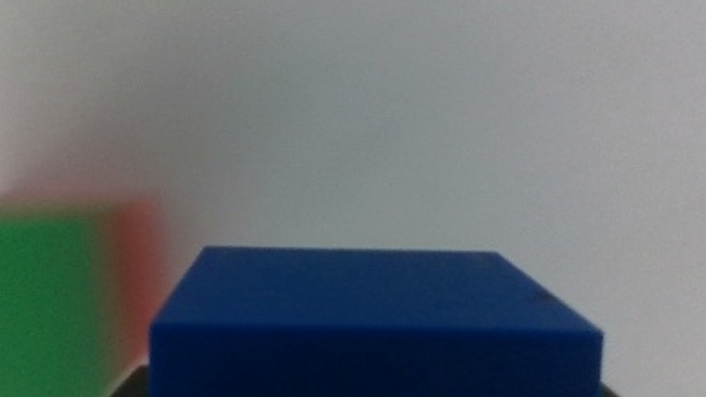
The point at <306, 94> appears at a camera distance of 28 cm.
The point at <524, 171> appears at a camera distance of 28 cm.
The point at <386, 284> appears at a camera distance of 14 cm.
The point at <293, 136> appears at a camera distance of 28 cm.
